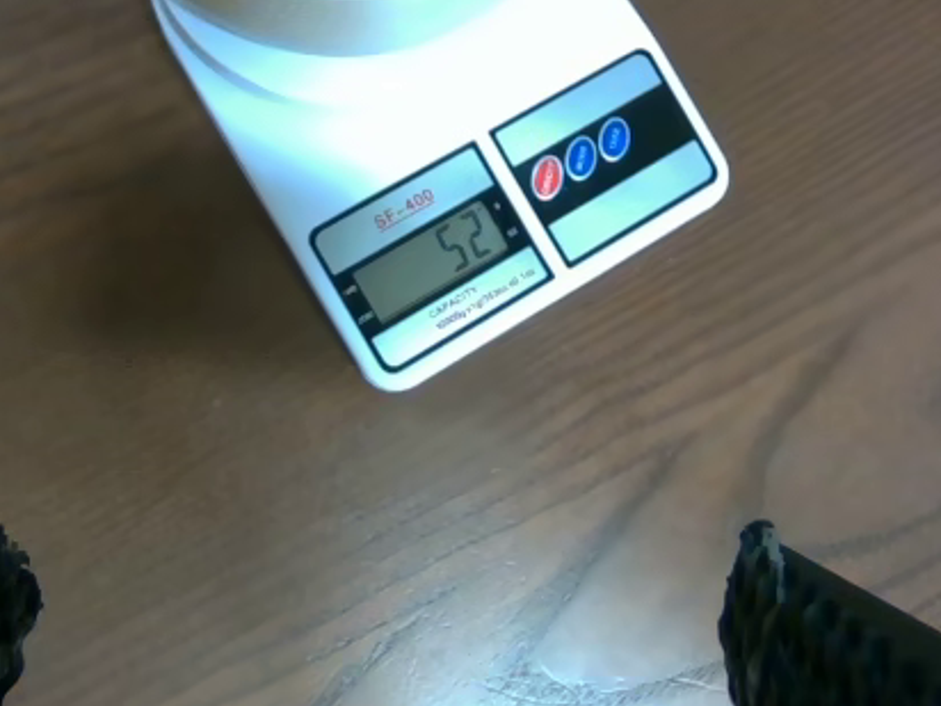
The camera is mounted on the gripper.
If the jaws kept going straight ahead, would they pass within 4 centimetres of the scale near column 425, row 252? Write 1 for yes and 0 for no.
1
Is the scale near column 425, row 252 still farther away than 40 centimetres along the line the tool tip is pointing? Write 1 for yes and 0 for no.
0
